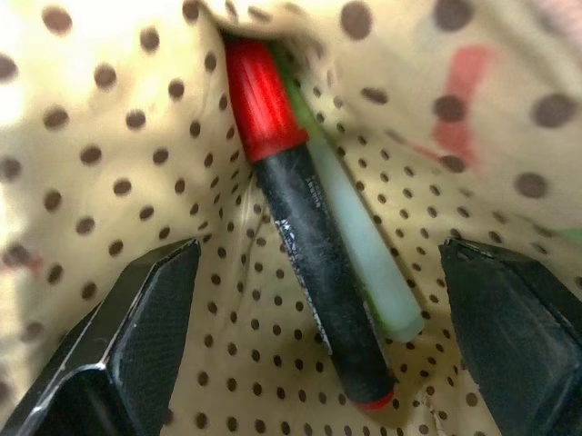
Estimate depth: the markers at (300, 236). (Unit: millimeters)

Around 111 mm.

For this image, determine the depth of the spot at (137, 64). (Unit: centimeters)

Somewhere near 7.4 cm.

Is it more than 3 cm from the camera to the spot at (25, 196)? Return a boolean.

True

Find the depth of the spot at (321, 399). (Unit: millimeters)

Maybe 122 mm.

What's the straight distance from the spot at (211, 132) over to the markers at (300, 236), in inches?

Around 1.6 in, point to point.

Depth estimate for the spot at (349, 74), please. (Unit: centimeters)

Estimated at 7.2 cm.

